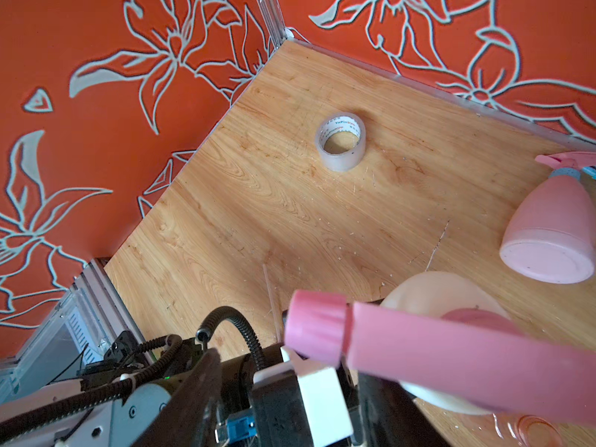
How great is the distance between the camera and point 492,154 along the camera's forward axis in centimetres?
42.4

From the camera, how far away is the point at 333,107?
0.542 m

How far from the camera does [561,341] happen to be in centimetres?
33.9

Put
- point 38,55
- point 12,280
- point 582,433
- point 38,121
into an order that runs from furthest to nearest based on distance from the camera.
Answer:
point 12,280
point 38,121
point 38,55
point 582,433

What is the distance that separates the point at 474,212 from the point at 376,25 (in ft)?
1.216

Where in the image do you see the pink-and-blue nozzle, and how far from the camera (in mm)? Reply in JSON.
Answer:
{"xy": [583, 166], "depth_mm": 369}

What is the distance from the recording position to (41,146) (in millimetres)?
437

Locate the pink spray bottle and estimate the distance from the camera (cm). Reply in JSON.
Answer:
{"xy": [551, 232], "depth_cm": 30.0}

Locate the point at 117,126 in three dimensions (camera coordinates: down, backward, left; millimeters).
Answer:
(-191, -512, 382)

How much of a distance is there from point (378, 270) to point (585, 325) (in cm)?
25.5

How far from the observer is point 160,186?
2.169 ft

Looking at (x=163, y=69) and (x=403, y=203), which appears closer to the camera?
(x=403, y=203)

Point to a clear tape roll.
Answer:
[341,140]

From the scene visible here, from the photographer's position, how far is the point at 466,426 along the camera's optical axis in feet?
1.110

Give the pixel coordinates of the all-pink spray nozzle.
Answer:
(443, 360)

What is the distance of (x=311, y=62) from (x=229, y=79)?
220mm

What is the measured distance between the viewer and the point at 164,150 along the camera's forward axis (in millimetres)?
619

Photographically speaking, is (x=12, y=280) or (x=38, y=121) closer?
(x=38, y=121)

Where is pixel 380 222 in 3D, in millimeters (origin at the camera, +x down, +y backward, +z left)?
(-3, -444, -144)

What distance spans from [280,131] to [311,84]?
0.422ft

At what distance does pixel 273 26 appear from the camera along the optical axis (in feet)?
2.113
